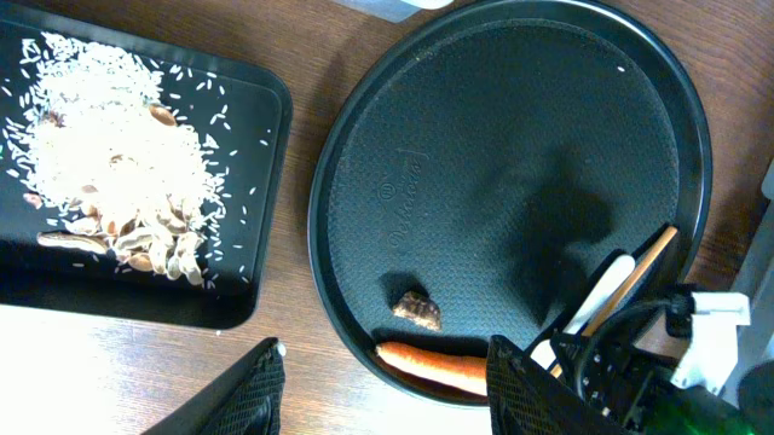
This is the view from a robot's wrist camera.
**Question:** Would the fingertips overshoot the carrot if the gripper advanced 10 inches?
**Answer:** Yes.

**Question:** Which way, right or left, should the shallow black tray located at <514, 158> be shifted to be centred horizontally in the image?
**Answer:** left

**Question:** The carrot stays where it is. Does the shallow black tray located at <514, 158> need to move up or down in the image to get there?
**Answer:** down

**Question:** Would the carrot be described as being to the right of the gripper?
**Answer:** Yes.

